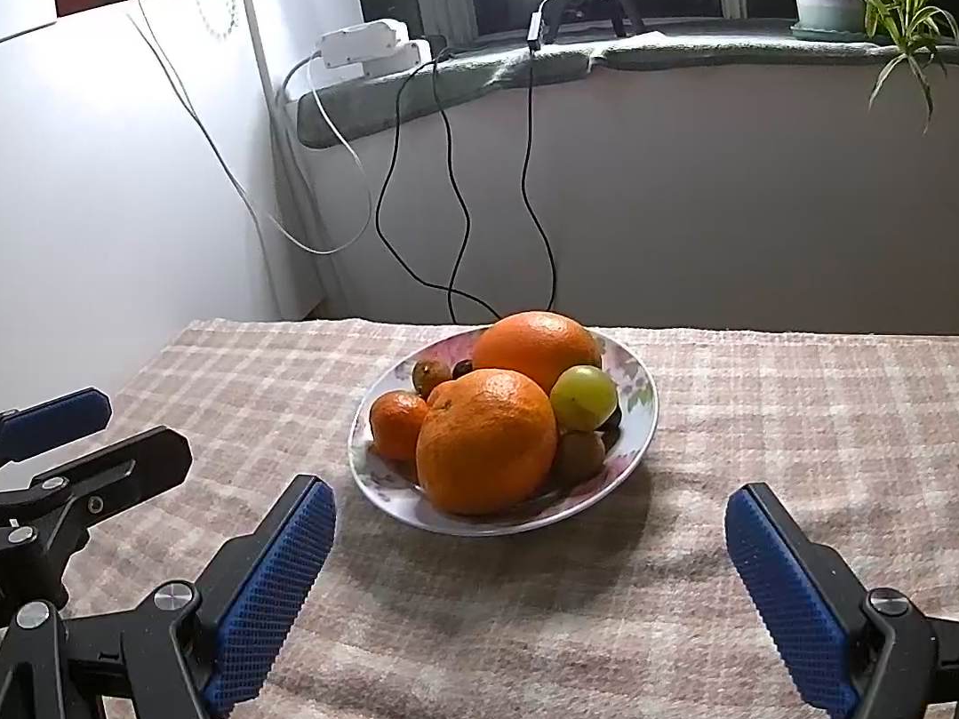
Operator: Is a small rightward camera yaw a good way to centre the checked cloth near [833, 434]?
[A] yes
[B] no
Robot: A
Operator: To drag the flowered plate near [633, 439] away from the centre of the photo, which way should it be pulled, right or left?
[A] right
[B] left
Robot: A
